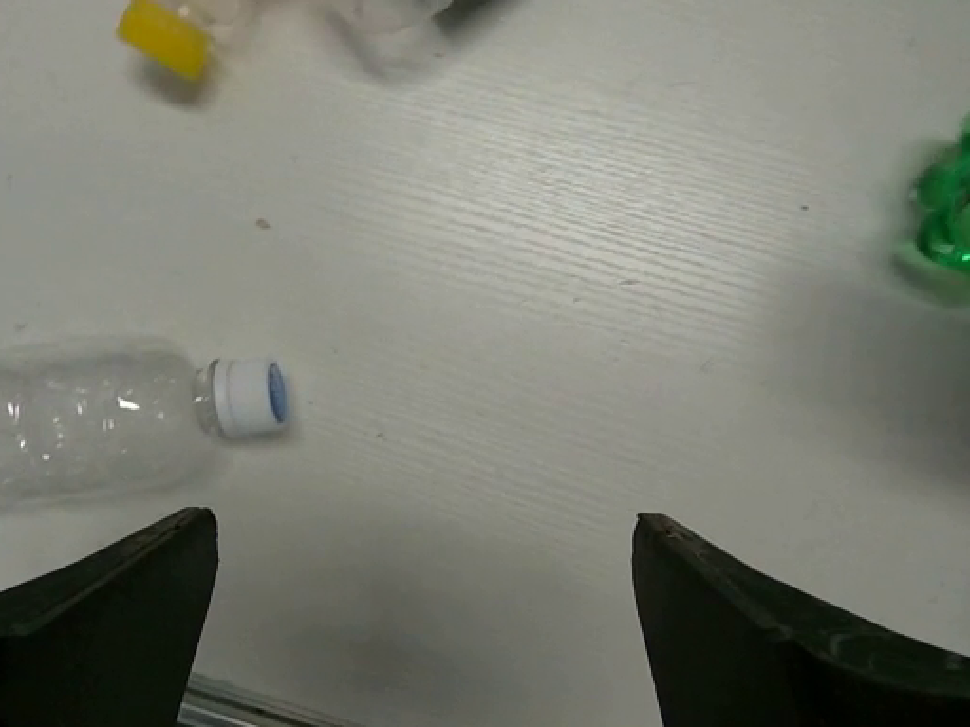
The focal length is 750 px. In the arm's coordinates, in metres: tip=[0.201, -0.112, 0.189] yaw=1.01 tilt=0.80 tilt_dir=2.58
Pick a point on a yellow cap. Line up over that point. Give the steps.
Yellow cap: at (154, 29)
Spot straight below the gripper: (437, 449)
Error right in the image: about -0.107 m
Error up in the image: about 0.162 m
Image right, in the arm's axes = (cos(yaw), sin(yaw)) = (cos(1.01), sin(1.01)) = (0.532, 0.847)
Image up, in the arm's axes = (-sin(yaw), cos(yaw)) = (-0.847, 0.532)
Move = error right * image right + error up * image up = -0.107 * (0.532, 0.847) + 0.162 * (-0.847, 0.532) = (-0.194, -0.004) m
Target = tip + move = (0.201, -0.112) + (-0.194, -0.004) = (0.007, -0.116) m
Distance to move = sqrt((-0.194)^2 + (-0.004)^2) = 0.194 m
Lined up before the move (within 0.02 m)? 0.194 >= 0.02, so no
